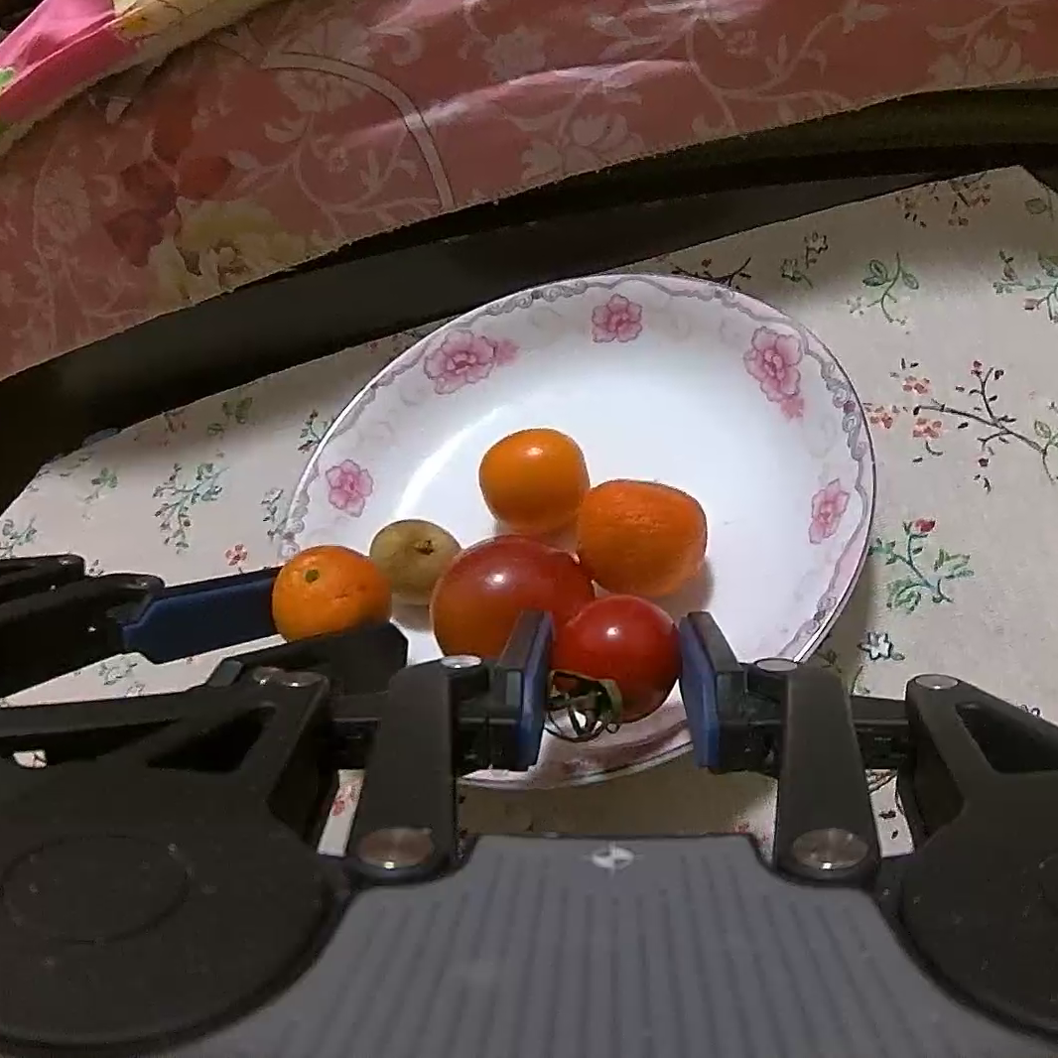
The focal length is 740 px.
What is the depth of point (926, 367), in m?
0.25
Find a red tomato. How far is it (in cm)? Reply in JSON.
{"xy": [502, 576], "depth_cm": 18.0}
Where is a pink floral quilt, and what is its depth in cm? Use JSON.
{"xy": [468, 69], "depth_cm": 24.8}
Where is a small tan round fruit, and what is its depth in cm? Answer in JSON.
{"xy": [414, 554], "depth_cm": 21.0}
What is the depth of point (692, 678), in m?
0.12
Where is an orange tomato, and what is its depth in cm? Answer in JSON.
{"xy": [535, 472], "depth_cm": 21.5}
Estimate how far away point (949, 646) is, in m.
0.18
